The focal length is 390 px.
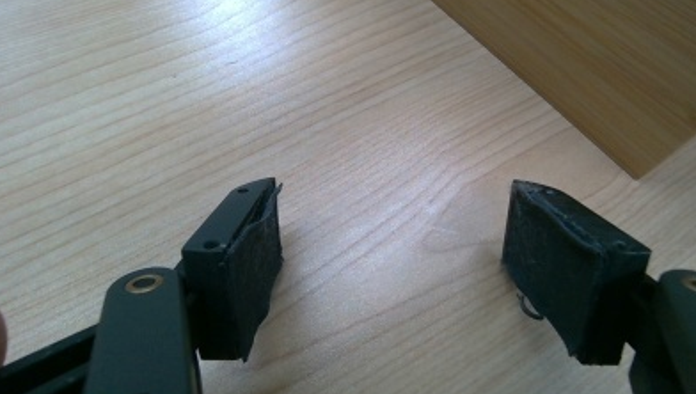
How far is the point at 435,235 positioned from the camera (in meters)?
0.113

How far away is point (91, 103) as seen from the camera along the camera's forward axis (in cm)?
13.8

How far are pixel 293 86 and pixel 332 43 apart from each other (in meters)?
0.026

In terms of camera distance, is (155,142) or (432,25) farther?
(432,25)

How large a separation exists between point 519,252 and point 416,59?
3.48 inches

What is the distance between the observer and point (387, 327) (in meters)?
0.102

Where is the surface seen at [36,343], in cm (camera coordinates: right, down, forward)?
(-8.2, 3.8, 10.1)

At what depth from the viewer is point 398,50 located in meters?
0.148

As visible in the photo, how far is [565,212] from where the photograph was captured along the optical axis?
7.4cm

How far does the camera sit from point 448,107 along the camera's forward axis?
135 millimetres

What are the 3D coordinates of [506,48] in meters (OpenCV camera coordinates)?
(0.058, -0.054, 0.140)

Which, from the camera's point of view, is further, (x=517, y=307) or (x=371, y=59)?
(x=371, y=59)

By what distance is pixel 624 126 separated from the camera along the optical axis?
117mm

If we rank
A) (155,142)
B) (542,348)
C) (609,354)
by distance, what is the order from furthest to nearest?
(155,142), (542,348), (609,354)

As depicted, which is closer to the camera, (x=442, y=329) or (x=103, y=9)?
(x=442, y=329)

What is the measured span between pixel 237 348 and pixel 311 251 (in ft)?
0.147

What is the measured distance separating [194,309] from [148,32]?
0.133 meters

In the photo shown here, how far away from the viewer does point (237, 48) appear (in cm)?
14.9

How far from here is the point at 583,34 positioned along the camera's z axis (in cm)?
11.5

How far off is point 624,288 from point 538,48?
0.095 metres

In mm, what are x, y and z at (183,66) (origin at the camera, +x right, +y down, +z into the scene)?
(-61, -49, 145)

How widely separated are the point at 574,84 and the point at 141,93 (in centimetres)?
14.9

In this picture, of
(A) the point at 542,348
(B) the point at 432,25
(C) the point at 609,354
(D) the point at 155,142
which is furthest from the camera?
(B) the point at 432,25
